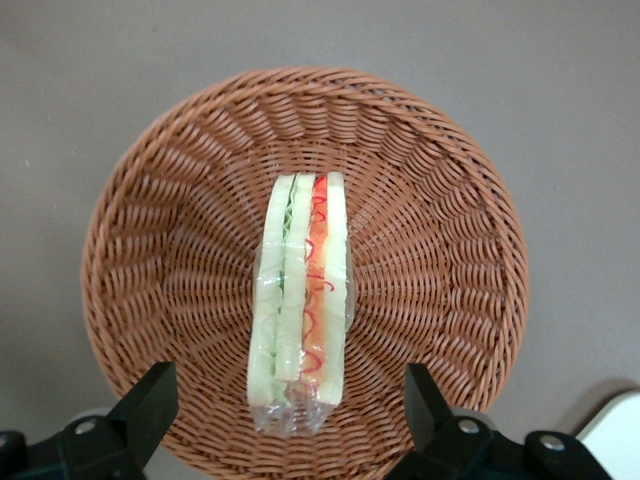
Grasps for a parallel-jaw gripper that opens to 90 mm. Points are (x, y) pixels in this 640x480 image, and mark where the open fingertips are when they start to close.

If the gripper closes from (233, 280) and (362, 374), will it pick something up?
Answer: No

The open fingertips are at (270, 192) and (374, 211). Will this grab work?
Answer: No

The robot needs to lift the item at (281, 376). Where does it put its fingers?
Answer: [[236, 316], [361, 338]]

